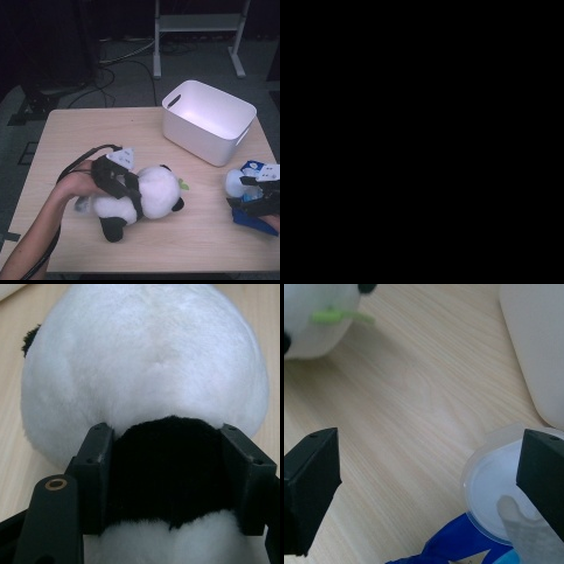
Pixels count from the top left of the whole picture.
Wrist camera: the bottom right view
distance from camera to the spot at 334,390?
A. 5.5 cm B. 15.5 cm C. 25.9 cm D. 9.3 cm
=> C.
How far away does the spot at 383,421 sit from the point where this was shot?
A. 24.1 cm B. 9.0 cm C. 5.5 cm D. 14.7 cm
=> A.
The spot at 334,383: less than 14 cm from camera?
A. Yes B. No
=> B.
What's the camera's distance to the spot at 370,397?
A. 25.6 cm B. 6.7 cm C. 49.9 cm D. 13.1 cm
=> A.
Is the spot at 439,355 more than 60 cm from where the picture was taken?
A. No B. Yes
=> A.
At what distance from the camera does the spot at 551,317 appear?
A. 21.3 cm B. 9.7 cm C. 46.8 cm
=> A.
